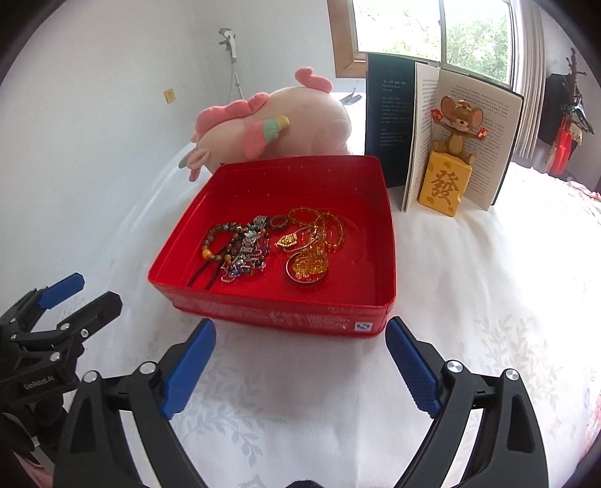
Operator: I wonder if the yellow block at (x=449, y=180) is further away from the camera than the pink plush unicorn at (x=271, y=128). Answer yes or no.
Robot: no
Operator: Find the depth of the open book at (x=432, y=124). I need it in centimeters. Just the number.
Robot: 24.5
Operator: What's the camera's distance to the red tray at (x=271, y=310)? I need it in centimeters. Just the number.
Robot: 19.1
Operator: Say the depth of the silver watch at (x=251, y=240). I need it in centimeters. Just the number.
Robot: 29.1
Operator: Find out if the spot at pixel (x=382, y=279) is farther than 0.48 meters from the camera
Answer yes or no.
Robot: no
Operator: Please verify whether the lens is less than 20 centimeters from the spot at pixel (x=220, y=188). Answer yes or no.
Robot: no
